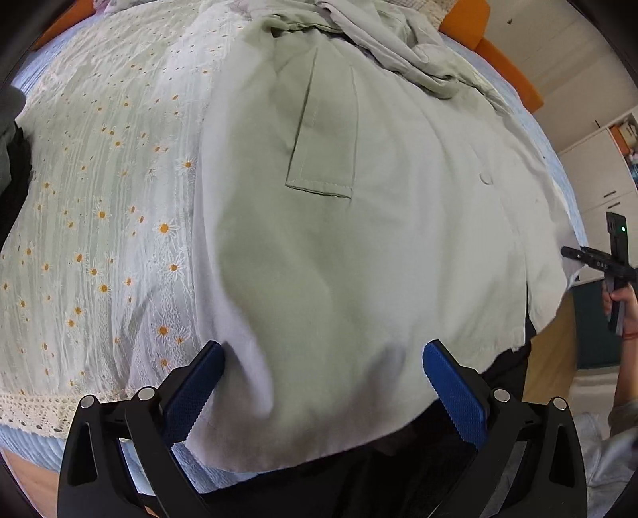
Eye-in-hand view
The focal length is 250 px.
Operator: From where this photo was taken, how far away is the large pale green coat seen at [359, 222]? Roughly is fine. It may not be in the frame, in which case answer "unknown".
Robot: 15 centimeters
Operator: Taking depth into account, what's the distance between the point at [296, 377] and the point at [345, 240]? Roughly is fine.
Robot: 8 centimeters
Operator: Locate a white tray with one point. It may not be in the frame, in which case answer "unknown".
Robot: unknown
